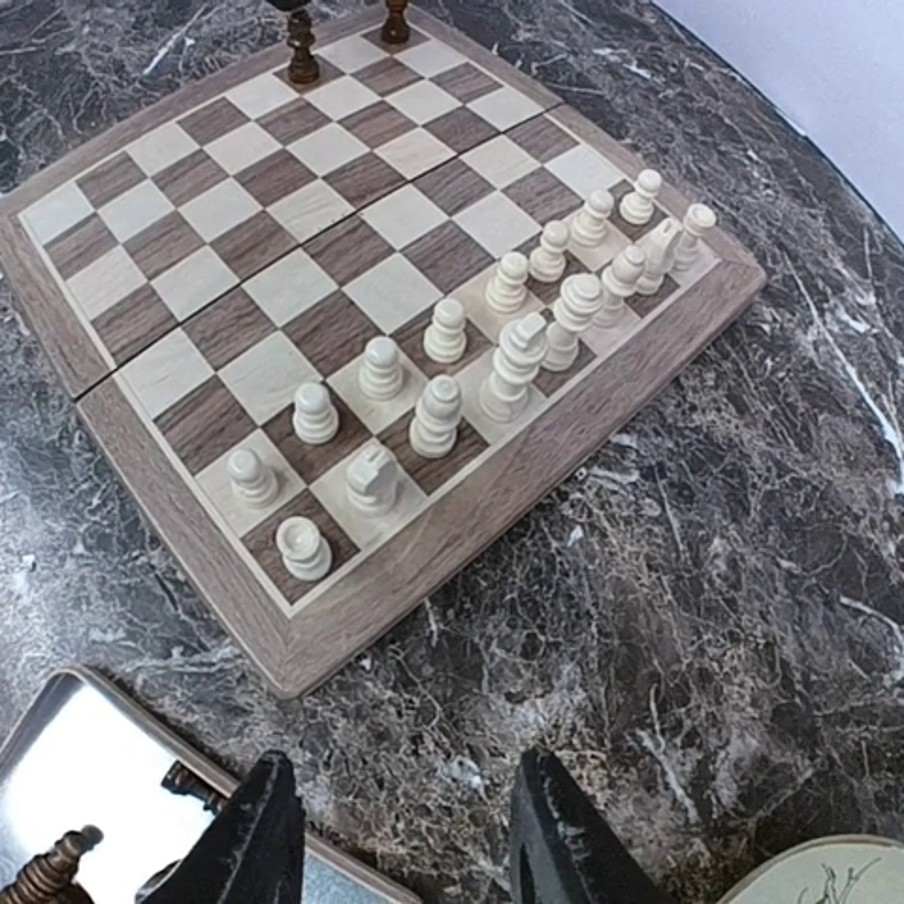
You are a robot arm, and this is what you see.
I need the approach-axis distance from the fingertips to the dark pawn near (394, 32). Tell me briefly. 329 millimeters ahead.
Report the board near (215, 255)'s offset above or below the gripper's aim line in the gripper's frame. Answer in a sentence. That's 51 millimeters up, gripper frame.
How much left-right adjustment before the fingers are lined up with the dark pawn near (394, 32)? Answer in a sentence. I'd say 7 millimeters left.
Relative to the gripper, how far over to the left or right is the grey rectangular tray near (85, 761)? Tell me briefly. 123 millimeters left, more or less.
What vertical jog, in the gripper frame, puts the fingertips in line with the grey rectangular tray? Answer in a sentence. Moving 109 millimeters down aligns it.
How far must the jaws travel forward to reach the level of the grey rectangular tray? Tell me briefly. Still 74 millimeters.
